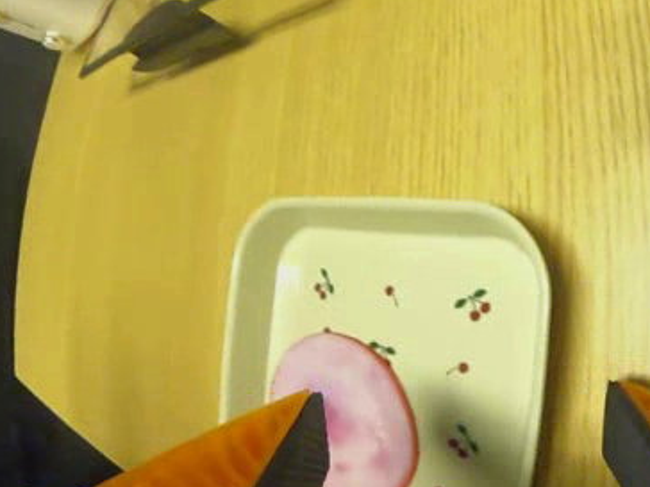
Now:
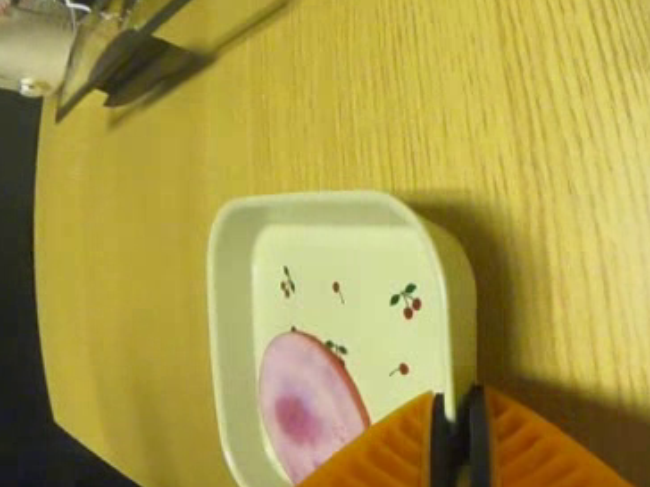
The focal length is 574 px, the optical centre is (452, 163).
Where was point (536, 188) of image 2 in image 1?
[558, 206]
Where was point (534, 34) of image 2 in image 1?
[576, 66]
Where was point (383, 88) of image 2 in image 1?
[422, 95]
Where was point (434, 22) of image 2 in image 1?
[482, 41]
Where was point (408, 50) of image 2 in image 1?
[452, 64]
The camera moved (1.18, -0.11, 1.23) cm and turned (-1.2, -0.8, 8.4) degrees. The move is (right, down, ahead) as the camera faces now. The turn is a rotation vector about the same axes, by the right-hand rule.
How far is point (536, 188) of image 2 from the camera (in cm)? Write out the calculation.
Match in image 1: (558, 206)
Lens distortion: small
Without the rotation = (558, 206) rotated by (1.2, 0.8, -8.4) degrees = (570, 178)
Disparity in x = 570 - 536 = 34 px
Pixels from centre = 570 - 452 = 118 px
Depth = (focal length * move right - pixels from centre * move ahead) / disparity = (574 * 1.18 - 118 * 1.23) / 34 = (677.32 - 145.14) / 34 = 532.18 / 34 = 15.7 cm
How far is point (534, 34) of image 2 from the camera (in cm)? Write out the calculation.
Match in image 1: (576, 66)
Lens distortion: too large to triangulate
Depth ≈ 16.3 cm
